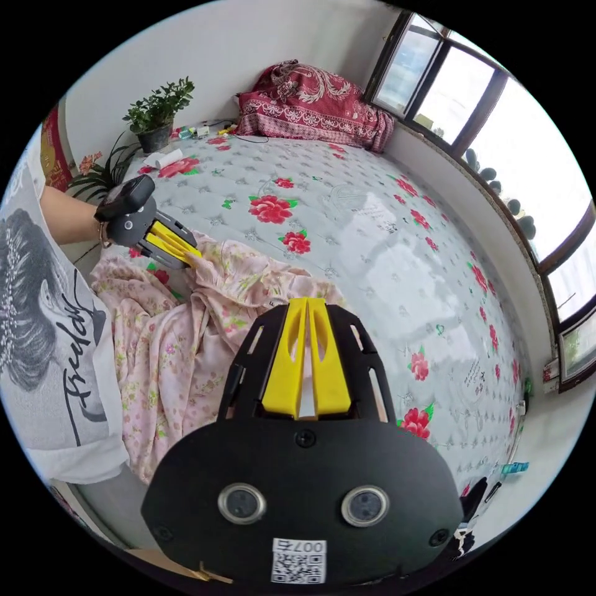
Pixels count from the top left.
### What's the distance from my viewpoint to the spot at pixel (375, 182)? In cm, please.
78.5 centimeters

### Is it more than 3 centimeters from the camera to the spot at pixel (256, 384)? (yes/no)
Yes

### Which one is farther, camera-wise: the spot at pixel (190, 208) or the spot at pixel (226, 363)?
The spot at pixel (190, 208)

### How far is the spot at pixel (427, 365) from me, looking through this camera? In cm, please.
40.4 centimeters

### Depth of the spot at pixel (442, 339) from the viewer? In cm, please.
45.3 centimeters

### What depth does the camera see the spot at pixel (290, 223) at? In cm, please.
48.9 centimeters

